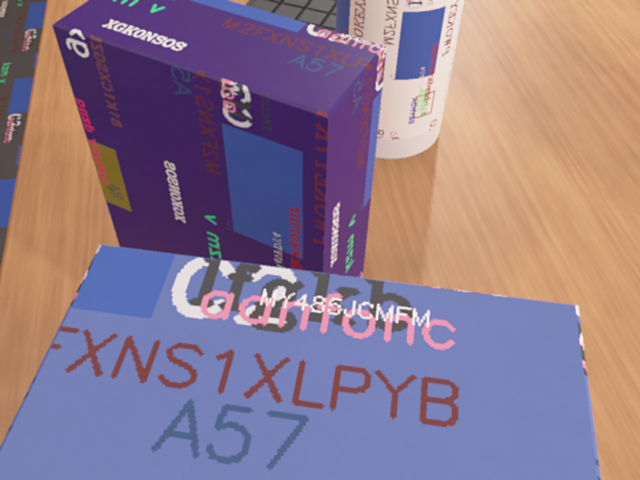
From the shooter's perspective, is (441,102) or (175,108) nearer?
(175,108)

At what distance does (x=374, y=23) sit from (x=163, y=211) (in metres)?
0.164

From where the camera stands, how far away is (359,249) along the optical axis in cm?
26.0

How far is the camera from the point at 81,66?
213 millimetres

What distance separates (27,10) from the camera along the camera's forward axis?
1901 millimetres

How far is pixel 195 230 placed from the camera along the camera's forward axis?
24.5cm

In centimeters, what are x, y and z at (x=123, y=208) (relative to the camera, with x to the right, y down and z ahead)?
(-7.5, -1.2, 25.9)

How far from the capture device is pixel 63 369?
0.111 meters

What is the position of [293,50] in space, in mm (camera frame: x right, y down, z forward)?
(-8, -55, 198)

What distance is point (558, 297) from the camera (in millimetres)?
340

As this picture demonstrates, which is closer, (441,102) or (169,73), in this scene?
(169,73)

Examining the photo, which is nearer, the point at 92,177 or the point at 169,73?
the point at 169,73

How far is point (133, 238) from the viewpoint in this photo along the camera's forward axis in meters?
0.271

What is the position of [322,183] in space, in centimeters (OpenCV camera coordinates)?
(0.1, -1.6, 19.6)

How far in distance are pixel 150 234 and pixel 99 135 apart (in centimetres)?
4.6

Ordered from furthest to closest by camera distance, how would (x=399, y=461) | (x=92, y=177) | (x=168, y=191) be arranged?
(x=92, y=177) > (x=168, y=191) > (x=399, y=461)

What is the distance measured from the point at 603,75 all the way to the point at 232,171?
0.355 meters

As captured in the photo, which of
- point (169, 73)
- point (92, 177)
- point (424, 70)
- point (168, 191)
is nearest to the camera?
point (169, 73)

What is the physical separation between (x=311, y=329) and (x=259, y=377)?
0.042 ft

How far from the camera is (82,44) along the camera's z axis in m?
0.205

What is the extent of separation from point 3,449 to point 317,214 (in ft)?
0.399

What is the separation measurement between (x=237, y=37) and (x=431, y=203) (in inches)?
8.09

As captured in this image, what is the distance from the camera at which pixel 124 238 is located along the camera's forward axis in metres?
0.275
